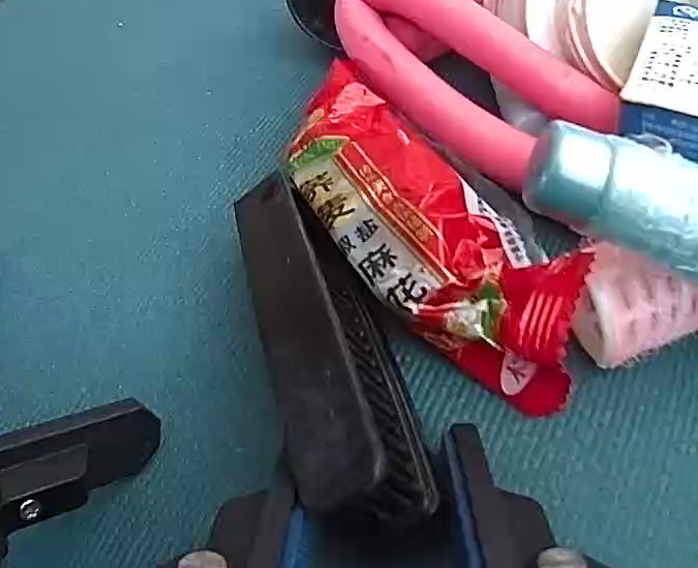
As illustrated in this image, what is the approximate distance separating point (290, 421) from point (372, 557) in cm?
3.5

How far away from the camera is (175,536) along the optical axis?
0.129 m

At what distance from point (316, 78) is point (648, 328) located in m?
0.157

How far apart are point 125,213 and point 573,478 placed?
0.161m

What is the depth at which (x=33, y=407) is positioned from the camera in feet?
0.527

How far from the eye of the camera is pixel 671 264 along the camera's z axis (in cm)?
10.8

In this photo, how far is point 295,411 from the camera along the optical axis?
4.32 inches

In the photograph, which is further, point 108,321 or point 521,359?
point 108,321

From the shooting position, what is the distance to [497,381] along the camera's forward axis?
13.3 centimetres

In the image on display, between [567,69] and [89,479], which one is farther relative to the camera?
[567,69]

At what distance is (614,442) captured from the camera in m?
0.122

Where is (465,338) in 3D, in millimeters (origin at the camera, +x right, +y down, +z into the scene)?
(25, 12, 132)

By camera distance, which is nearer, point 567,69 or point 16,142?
point 567,69

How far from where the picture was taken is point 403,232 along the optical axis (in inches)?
5.49

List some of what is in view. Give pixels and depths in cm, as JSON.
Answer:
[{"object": "red snack packet", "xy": [422, 239], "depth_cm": 13.7}, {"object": "long black brush", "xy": [329, 362], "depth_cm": 11.3}]

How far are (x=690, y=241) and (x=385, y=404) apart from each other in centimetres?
6.4

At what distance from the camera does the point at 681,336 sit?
0.128 metres

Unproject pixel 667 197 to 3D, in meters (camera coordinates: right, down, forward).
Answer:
(0.057, -0.016, 0.104)
